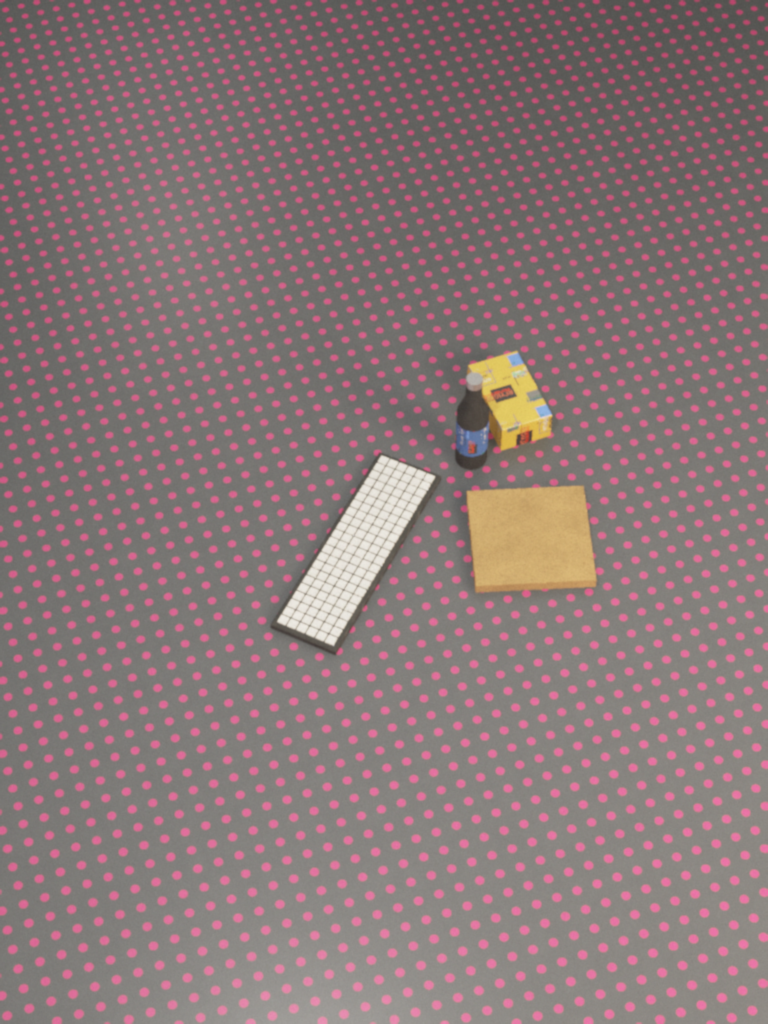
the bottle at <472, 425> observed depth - 3.90 m.
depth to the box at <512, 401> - 4.02 m.
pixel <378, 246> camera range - 4.35 m.
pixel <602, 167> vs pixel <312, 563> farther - Pixel <602, 167>.
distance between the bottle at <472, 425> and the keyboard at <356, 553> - 0.32 m.
